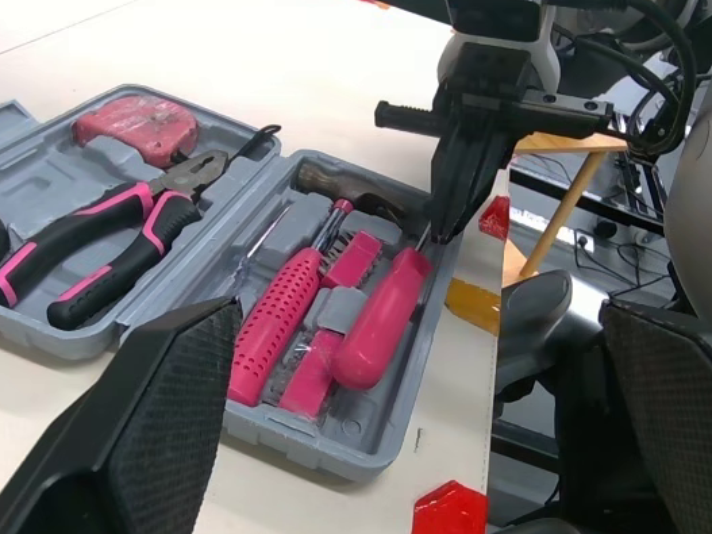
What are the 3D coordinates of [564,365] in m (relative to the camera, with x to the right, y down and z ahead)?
(0.162, 0.077, 0.409)

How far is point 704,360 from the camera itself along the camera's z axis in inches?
2.77

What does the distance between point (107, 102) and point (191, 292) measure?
0.182m

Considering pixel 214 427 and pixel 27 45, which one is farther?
pixel 27 45

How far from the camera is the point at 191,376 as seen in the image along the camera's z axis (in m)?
0.078

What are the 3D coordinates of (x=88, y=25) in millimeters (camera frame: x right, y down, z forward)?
(-234, -212, 473)

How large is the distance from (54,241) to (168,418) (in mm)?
213

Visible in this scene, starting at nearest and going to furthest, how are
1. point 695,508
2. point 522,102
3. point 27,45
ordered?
point 695,508
point 522,102
point 27,45

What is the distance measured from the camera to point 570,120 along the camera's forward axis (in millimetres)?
252

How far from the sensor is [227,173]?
1.061 feet

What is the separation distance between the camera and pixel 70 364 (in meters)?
0.219

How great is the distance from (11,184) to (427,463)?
251 millimetres

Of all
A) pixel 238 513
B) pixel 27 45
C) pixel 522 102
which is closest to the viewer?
pixel 238 513

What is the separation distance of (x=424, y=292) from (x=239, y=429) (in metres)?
0.124

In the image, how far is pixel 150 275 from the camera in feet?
0.805

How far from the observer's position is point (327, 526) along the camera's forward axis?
19.5 centimetres

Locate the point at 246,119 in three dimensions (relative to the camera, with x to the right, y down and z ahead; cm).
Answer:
(-8.1, -11.0, 40.1)

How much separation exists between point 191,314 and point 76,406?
0.077 feet

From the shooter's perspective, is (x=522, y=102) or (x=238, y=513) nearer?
(x=238, y=513)

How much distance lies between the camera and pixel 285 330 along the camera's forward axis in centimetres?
24.2

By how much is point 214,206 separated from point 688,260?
9.56 inches

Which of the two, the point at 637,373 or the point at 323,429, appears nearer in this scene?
the point at 637,373

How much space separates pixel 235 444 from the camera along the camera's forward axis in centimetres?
20.9
